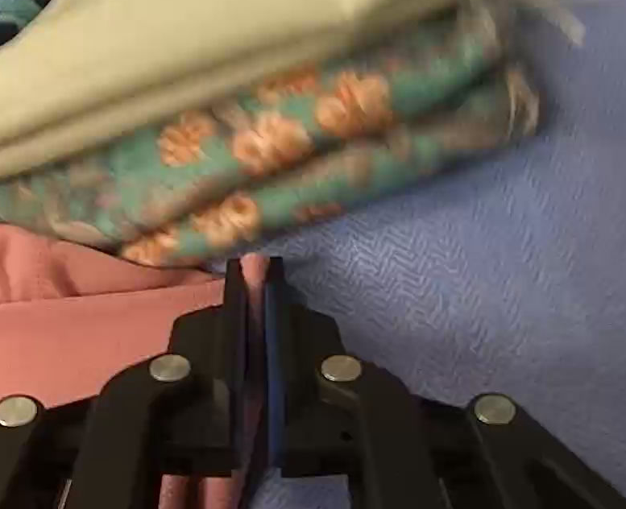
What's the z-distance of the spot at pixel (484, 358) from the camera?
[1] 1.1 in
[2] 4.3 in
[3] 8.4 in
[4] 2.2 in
2
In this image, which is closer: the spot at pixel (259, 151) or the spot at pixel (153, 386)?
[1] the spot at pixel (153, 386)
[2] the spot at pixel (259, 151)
1
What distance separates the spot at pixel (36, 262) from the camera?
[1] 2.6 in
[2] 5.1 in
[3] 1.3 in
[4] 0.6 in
2
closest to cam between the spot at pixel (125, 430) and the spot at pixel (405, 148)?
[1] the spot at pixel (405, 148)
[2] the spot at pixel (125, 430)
2
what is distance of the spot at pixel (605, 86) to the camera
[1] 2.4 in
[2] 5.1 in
2
